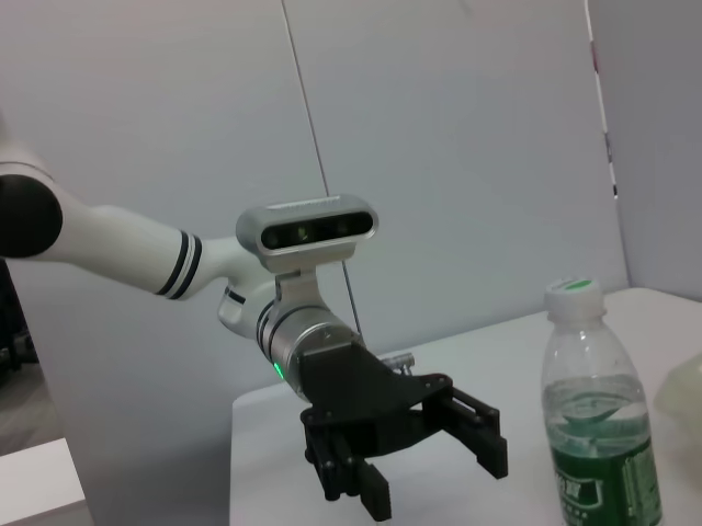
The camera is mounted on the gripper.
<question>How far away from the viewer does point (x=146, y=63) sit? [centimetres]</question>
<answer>Roughly 80.4 centimetres.</answer>
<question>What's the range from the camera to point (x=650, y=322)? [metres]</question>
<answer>About 0.815 metres from the camera.</answer>
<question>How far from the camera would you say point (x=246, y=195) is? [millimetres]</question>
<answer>Roughly 849 millimetres.</answer>
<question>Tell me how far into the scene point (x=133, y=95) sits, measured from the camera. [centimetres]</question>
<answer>Somewhere near 80.6 centimetres.</answer>
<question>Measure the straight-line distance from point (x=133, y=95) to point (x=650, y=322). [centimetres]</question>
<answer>68.4 centimetres or so.</answer>
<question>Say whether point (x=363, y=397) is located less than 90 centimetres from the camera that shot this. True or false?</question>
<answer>True.</answer>
